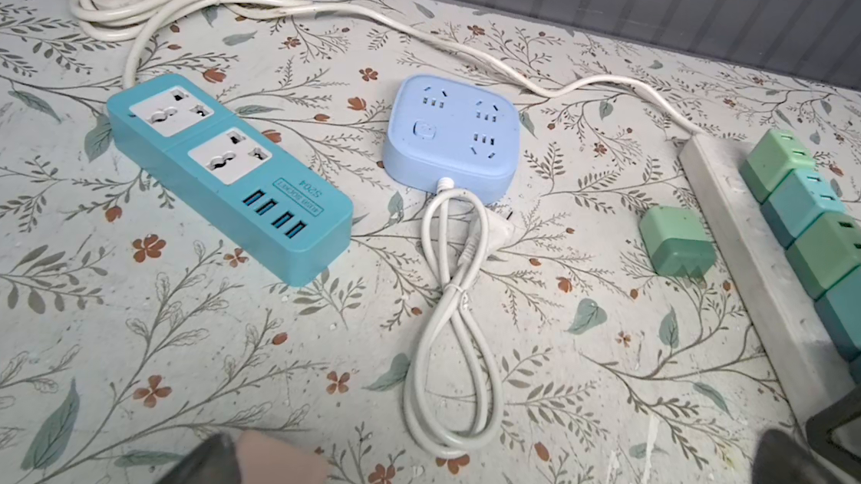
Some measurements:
- Next target the pink square plug @ (275, 479): what gripper-frame move gets the fingertips there?
a) right 0.09 meters, up 0.11 meters, forward 0.07 meters
b) right 0.09 meters, down 0.11 meters, forward 0.07 meters
c) left 0.09 meters, down 0.11 meters, forward 0.07 meters
d) left 0.09 meters, up 0.11 meters, forward 0.07 meters
- c
- Tell me whether the white power strip @ (737, 217) sits left of the fingers.
a) Yes
b) No
- b
- Measured only along the gripper's pointing direction, how far away from the fingertips is the white power strip @ (737, 217)?
a) 0.17 meters
b) 0.28 meters
- b
